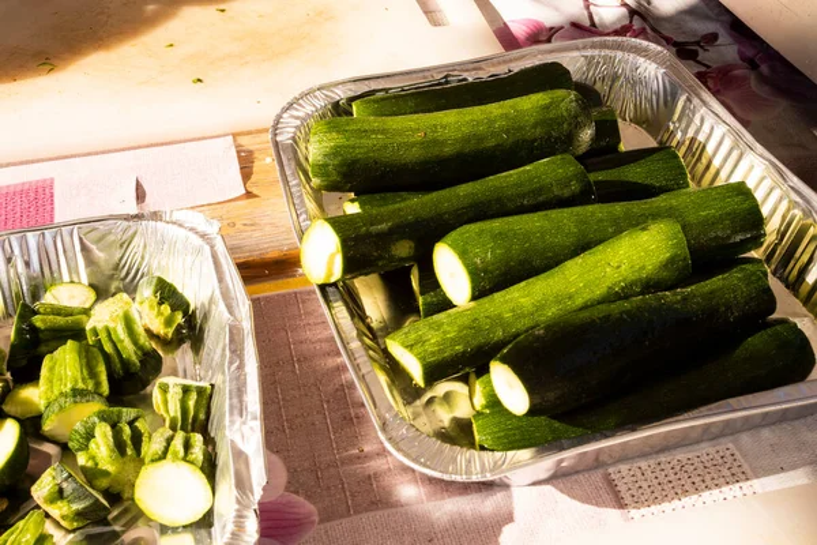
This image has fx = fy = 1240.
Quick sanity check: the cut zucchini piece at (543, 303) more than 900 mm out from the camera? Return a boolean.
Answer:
False
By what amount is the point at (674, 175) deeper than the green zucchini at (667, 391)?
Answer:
Roughly 139 mm.
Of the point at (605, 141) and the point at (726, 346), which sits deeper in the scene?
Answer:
The point at (605, 141).
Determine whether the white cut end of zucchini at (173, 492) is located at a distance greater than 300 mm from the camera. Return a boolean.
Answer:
True
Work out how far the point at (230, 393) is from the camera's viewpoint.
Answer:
Roughly 638 mm.
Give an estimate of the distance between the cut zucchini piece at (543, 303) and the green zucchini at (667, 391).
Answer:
Roughly 81 mm.
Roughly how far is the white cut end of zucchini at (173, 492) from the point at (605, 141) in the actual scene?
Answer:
Roughly 392 mm.
